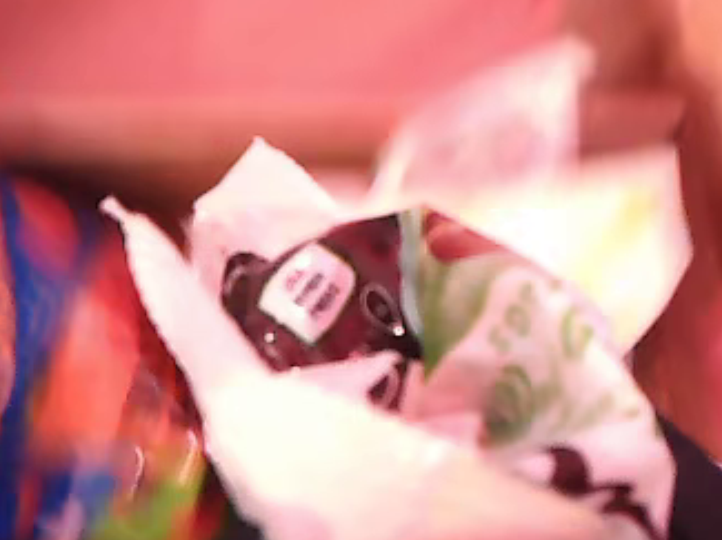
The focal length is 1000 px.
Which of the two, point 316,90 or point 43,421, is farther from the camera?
point 316,90

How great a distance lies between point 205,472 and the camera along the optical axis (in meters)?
0.286

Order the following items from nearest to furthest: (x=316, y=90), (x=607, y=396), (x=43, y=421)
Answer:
1. (x=607, y=396)
2. (x=43, y=421)
3. (x=316, y=90)

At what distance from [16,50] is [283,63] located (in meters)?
0.095

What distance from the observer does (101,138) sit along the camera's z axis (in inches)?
11.29

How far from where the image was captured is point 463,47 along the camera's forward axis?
36.9 cm

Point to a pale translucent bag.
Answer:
[438,463]

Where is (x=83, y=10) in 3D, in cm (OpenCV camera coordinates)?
(-10.2, -9.6, 37.8)

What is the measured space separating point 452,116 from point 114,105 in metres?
0.158

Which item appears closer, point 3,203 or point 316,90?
point 3,203

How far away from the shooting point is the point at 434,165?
245 mm

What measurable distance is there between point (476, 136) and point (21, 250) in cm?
11.2

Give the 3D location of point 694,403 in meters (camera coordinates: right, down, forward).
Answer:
(0.108, 0.044, 0.322)

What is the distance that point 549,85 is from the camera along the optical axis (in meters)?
0.253

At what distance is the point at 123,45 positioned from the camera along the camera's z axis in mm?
373

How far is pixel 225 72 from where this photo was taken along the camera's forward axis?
1.208 ft

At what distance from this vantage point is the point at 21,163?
29.4cm

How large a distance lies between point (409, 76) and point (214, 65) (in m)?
0.071
